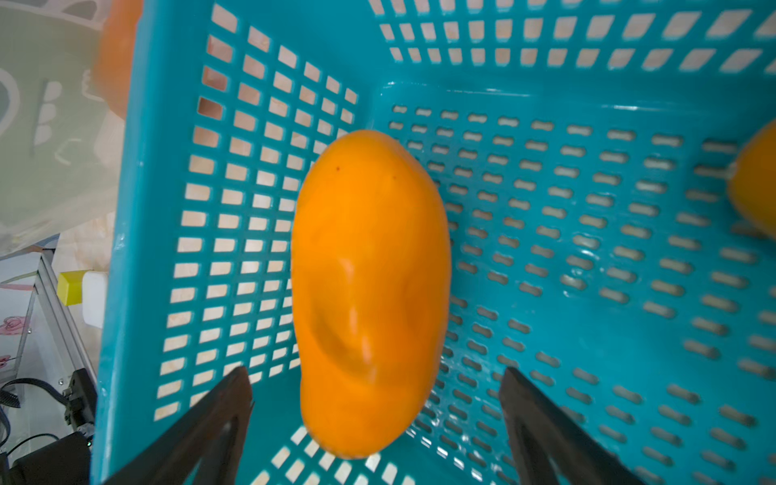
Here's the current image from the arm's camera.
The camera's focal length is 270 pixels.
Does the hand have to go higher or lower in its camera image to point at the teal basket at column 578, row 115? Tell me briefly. The answer is up.
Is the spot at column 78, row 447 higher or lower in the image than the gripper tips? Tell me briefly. In the image, the spot at column 78, row 447 appears lower than the gripper tips.
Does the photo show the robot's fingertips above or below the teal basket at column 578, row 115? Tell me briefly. In the photo, the robot's fingertips are below the teal basket at column 578, row 115.
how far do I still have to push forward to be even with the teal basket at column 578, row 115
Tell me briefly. 6.5 cm more.
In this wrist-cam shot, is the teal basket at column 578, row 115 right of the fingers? yes
